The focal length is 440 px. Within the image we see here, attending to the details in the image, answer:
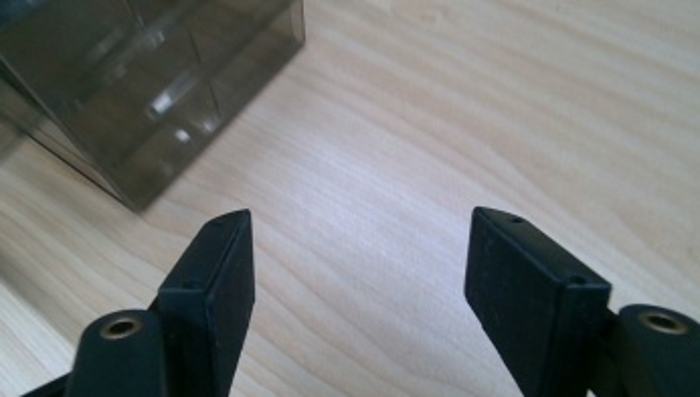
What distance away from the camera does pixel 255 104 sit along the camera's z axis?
0.232 meters

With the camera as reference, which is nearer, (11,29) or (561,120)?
(11,29)

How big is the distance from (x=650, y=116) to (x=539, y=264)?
0.206 metres

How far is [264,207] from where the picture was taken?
204mm

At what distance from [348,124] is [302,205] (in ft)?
0.169

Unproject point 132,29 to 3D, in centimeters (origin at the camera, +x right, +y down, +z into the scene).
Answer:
(-7.4, -5.8, 14.7)

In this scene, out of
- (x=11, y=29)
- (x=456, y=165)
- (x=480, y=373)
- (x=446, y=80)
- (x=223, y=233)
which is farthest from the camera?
(x=446, y=80)

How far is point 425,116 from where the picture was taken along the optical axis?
0.231 metres

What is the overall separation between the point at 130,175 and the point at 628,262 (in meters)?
0.217

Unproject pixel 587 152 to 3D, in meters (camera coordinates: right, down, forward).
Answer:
(0.116, -0.022, 0.223)

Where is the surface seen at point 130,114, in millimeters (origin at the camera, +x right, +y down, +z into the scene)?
(-84, -32, 164)

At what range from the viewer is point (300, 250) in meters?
0.194

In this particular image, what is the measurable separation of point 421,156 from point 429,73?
0.179ft

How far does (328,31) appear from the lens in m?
0.259

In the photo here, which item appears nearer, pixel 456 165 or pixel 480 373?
pixel 480 373

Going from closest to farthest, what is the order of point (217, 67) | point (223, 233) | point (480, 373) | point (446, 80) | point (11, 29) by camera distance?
1. point (223, 233)
2. point (11, 29)
3. point (480, 373)
4. point (217, 67)
5. point (446, 80)

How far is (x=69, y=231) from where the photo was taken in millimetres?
195

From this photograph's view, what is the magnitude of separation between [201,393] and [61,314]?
147 mm

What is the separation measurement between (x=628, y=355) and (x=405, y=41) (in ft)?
0.729

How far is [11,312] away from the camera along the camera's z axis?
177mm

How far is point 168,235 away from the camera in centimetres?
19.6

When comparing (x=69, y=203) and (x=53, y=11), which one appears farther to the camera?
(x=69, y=203)

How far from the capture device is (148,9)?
0.490ft
